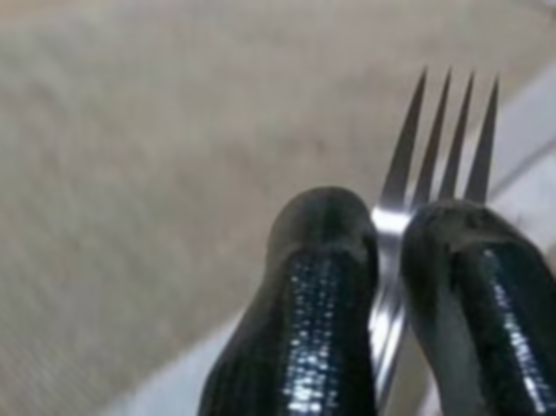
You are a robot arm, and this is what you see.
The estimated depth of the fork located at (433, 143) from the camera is 7.8 in.
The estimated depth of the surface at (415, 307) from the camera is 3.9 in.
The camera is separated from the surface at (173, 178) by 7.3 in.
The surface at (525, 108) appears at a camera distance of 8.4 in.
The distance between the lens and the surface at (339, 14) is 10.9 in.
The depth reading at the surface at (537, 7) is 11.2 in.
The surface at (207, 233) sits 6.6 in from the camera.
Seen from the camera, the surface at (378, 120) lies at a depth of 8.2 in.
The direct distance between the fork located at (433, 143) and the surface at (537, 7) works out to 4.9 in.
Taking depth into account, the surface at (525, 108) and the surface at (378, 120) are 1.9 in apart.
